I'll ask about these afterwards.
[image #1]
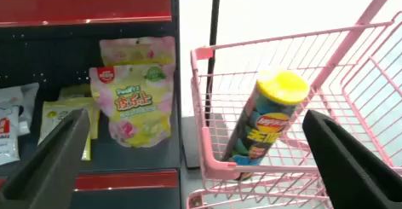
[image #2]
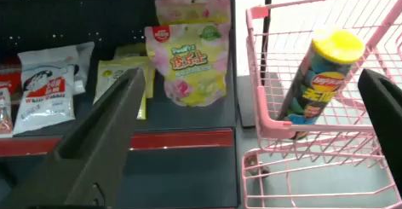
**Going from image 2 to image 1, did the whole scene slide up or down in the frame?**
down

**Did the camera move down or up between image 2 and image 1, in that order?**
up

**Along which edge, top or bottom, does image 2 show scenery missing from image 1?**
bottom

